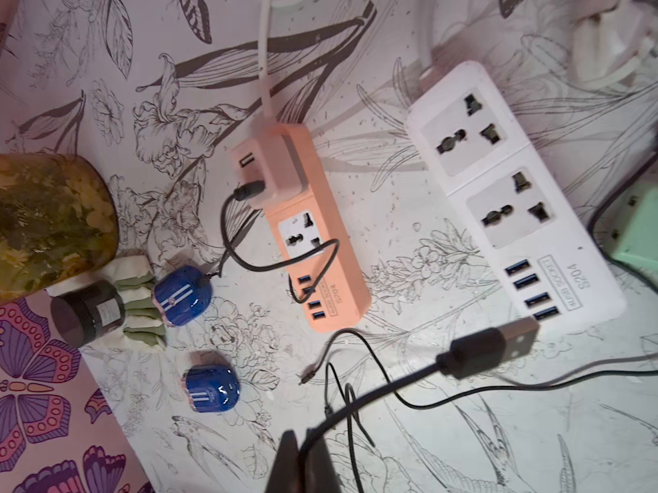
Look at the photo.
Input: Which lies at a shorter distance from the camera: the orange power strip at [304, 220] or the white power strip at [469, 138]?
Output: The white power strip.
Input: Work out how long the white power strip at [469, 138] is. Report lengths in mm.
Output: 158 mm.
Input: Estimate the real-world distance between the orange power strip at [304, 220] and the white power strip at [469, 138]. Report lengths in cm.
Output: 12.2 cm.
